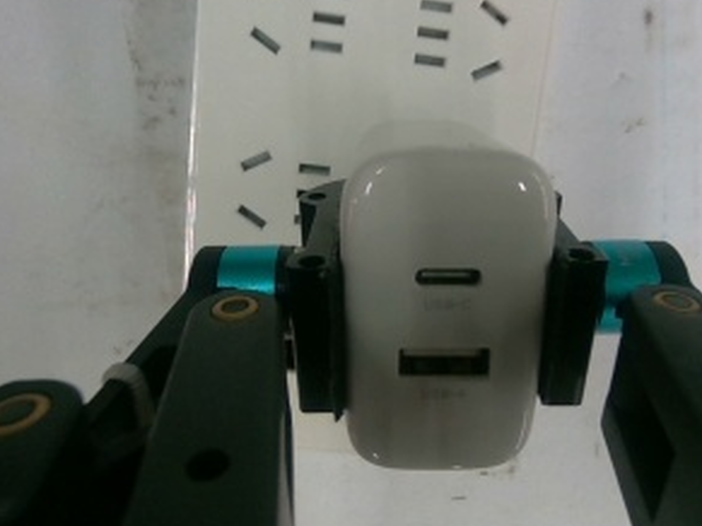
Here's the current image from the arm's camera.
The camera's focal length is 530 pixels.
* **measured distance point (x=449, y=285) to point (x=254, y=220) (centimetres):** 7
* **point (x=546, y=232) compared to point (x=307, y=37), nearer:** point (x=546, y=232)
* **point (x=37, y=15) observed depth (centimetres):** 15
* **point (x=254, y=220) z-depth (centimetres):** 13
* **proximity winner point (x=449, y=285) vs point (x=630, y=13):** point (x=449, y=285)
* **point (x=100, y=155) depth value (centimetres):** 16
